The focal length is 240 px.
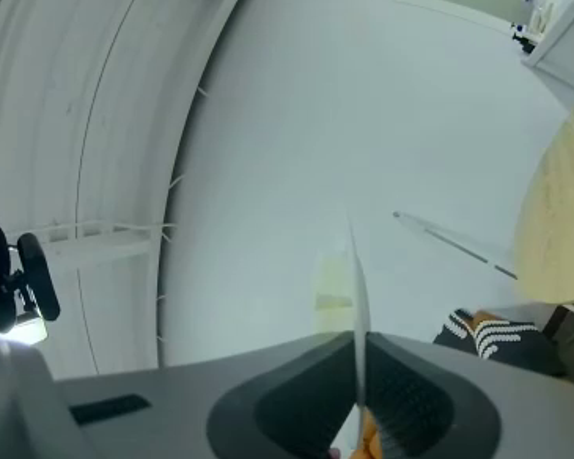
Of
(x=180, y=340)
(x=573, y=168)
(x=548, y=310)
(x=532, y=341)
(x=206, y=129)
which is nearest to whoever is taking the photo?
(x=573, y=168)

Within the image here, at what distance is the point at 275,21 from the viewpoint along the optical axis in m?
1.288

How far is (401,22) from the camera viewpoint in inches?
35.20

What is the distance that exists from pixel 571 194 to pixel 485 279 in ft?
2.330

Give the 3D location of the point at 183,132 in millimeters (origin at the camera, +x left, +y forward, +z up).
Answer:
(814, 1770, 707)

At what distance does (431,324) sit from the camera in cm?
99.0

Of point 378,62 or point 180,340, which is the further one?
point 180,340

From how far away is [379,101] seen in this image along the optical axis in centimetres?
101.1

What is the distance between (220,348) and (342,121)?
5.896 ft

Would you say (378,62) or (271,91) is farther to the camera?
(271,91)

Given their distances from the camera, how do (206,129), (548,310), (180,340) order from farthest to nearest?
(180,340)
(206,129)
(548,310)

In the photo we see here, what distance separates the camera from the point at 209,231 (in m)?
1.688

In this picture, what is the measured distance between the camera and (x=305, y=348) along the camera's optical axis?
8.9 centimetres

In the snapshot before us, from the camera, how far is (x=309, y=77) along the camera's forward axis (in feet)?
3.934

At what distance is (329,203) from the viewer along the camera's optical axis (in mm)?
1206

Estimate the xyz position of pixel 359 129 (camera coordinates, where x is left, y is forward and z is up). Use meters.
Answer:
(-0.338, 1.083, 0.503)

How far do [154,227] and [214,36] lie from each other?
55.32 inches

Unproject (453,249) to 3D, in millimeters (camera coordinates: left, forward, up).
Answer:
(-754, 902, -101)

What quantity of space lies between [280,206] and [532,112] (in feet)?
4.613

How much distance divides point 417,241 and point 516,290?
0.565 m

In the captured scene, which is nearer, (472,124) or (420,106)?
(472,124)

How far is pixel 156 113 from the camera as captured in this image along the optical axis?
1499 millimetres

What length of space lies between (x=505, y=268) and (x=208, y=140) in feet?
6.335
